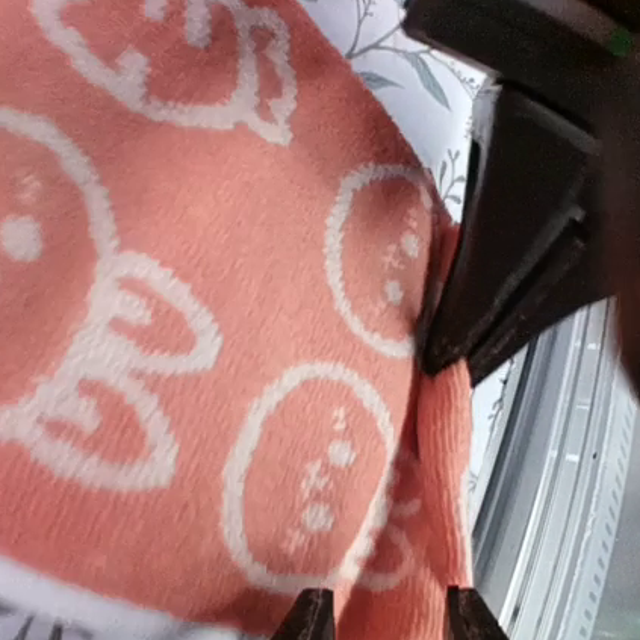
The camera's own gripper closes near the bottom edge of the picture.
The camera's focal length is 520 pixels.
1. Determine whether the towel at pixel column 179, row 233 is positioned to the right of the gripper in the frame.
no
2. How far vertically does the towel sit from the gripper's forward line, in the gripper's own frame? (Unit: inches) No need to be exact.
3 inches up
